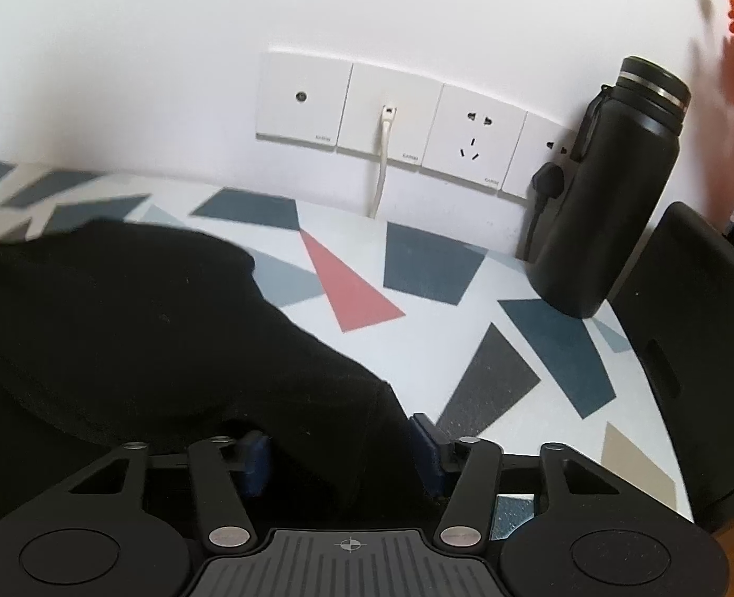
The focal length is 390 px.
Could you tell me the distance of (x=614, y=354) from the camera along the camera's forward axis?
31.7 centimetres

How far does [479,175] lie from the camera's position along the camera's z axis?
0.383 meters

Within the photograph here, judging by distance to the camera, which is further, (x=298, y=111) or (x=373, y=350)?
(x=298, y=111)

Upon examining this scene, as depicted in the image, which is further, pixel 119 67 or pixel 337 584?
pixel 119 67

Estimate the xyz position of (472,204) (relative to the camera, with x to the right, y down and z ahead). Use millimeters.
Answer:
(114, -101, 404)

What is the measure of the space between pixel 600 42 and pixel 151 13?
46.9cm

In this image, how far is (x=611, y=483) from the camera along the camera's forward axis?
63mm

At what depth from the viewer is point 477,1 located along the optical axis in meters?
0.280

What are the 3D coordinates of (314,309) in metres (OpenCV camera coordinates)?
(-0.037, 0.008, 0.277)

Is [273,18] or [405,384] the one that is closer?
[405,384]

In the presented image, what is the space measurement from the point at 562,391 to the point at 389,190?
264 millimetres

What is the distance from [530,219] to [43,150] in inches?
25.66

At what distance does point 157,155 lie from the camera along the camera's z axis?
399 mm

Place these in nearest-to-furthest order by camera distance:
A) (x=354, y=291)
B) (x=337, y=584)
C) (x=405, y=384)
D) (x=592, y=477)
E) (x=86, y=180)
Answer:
(x=337, y=584), (x=592, y=477), (x=405, y=384), (x=354, y=291), (x=86, y=180)

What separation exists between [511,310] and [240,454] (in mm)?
289

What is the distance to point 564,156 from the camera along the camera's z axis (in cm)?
35.6

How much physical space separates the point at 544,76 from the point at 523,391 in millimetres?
300

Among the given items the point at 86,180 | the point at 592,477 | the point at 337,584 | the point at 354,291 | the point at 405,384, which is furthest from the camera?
the point at 86,180

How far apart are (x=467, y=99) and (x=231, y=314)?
11.81 inches

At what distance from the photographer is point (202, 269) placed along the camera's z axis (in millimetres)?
240

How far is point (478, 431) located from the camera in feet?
0.720

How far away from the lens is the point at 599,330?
1.121 ft

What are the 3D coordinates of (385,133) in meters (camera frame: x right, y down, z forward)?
(0.020, -0.163, 0.364)
